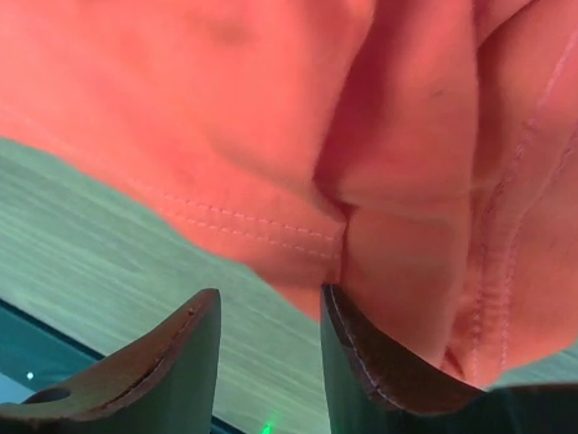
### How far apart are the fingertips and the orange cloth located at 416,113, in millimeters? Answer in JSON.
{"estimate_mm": 69}

